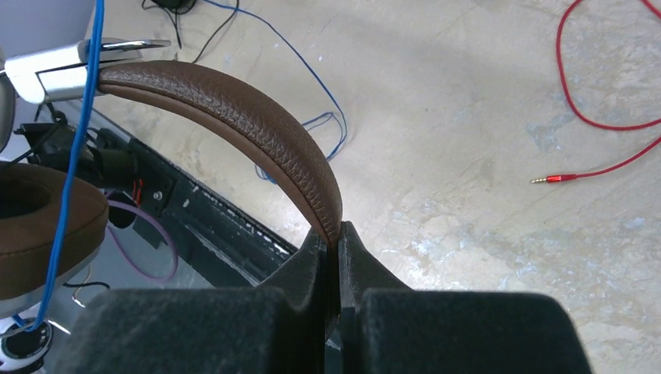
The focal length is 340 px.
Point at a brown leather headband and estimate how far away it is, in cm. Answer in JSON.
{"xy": [180, 87], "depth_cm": 10.1}
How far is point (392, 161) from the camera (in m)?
0.396
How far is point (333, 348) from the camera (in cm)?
9.8
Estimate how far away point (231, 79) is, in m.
0.111
